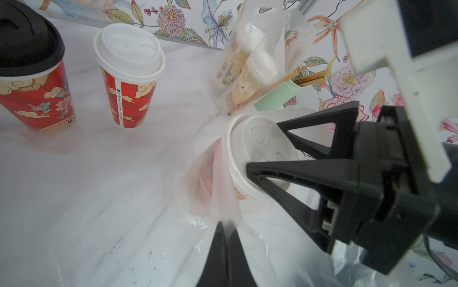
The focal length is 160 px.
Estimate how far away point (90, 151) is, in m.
0.294
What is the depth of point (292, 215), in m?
0.112
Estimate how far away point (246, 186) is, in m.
0.129
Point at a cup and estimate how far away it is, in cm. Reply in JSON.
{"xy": [127, 51], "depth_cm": 21.1}
